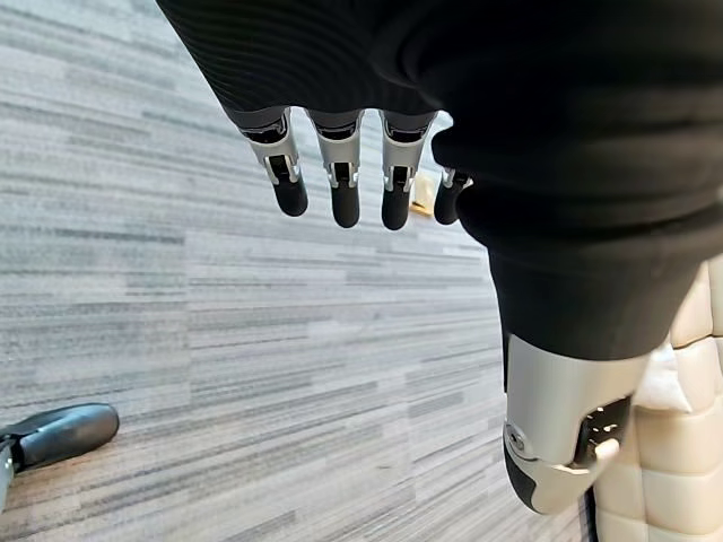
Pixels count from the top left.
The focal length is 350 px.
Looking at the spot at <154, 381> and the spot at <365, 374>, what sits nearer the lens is the spot at <154, 381>.
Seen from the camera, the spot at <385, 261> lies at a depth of 33 in.
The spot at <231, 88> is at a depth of 3 in.
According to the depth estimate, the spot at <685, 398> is 41 in from the camera.
